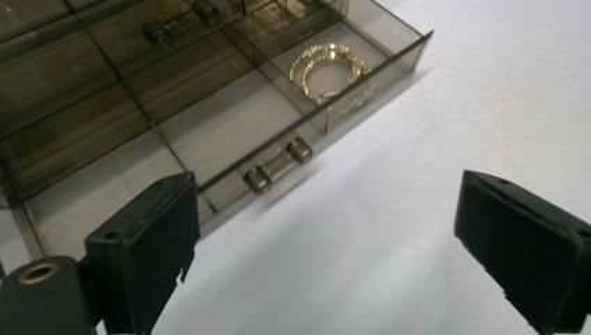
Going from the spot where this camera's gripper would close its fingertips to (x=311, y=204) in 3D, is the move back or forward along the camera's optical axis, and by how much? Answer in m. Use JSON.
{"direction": "forward", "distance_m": 0.039}

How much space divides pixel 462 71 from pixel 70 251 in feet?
0.798

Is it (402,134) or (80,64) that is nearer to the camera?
(80,64)

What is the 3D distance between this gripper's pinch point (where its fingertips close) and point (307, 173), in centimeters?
4.8

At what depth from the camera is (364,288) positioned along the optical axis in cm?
13.4

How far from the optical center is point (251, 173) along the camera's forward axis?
140 mm

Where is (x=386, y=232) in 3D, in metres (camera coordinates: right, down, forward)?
(0.044, 0.031, 0.146)

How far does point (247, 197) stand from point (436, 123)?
116mm

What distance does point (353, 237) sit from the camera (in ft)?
0.474

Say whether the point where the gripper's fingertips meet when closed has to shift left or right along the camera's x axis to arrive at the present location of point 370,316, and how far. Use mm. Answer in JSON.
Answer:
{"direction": "right", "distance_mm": 22}

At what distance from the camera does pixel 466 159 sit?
0.537 ft

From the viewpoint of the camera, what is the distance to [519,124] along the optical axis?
6.85 inches

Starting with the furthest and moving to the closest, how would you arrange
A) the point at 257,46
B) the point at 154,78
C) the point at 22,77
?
the point at 257,46
the point at 154,78
the point at 22,77

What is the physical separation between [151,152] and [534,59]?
24.9 cm

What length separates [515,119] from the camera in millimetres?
176

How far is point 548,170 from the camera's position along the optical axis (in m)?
0.160

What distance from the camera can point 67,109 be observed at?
13.6cm

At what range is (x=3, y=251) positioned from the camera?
5.66 inches

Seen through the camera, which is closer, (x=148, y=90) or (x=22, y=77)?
(x=22, y=77)

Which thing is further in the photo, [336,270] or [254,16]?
[254,16]

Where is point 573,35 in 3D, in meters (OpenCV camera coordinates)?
(0.193, -0.092, 0.209)

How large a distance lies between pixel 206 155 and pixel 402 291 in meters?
0.119

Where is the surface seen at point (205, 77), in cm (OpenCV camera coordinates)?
(-5.2, -5.2, 17.4)

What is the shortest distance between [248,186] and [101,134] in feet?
0.277

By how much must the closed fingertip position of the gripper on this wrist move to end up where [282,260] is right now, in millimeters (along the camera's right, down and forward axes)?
(-16, 35, 27)

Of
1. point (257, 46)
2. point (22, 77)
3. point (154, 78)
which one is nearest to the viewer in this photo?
point (22, 77)

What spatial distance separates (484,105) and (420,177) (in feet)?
0.224
